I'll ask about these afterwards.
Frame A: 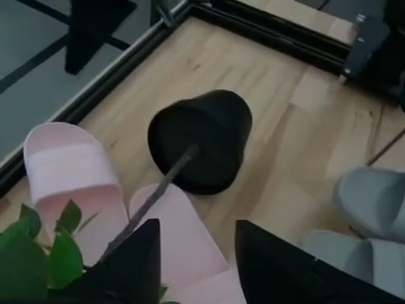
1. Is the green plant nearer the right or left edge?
left
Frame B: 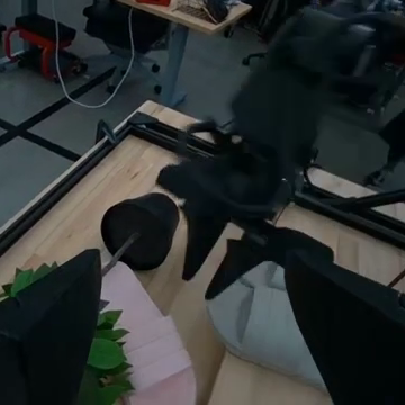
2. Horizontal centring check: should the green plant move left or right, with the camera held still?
right
